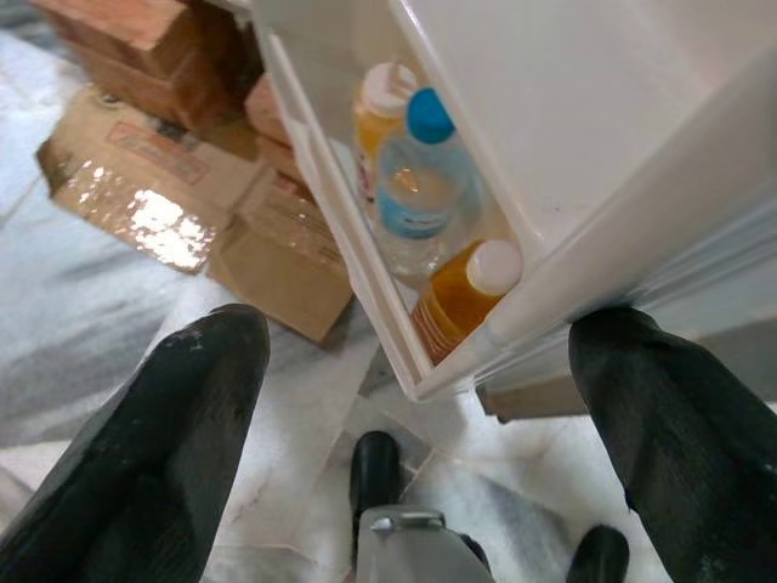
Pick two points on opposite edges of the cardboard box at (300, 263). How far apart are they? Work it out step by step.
Actual size ≈ 22.1 cm
Opposite edges: (236, 219), (350, 297)
Size in the image = √((350 - 236)² + (297 - 219)²) = 138 px
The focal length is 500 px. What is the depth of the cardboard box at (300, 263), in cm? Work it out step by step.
Depth = focal length · actual size / size in the image = 500 · 22.1 / 138 = 80.1 cm
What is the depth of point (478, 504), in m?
0.68
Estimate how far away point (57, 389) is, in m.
0.71
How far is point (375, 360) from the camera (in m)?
0.73
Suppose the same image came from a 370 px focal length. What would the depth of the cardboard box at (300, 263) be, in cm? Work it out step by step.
Depth = focal length · actual size / size in the image = 370 · 22.1 / 138 = 59.3 cm
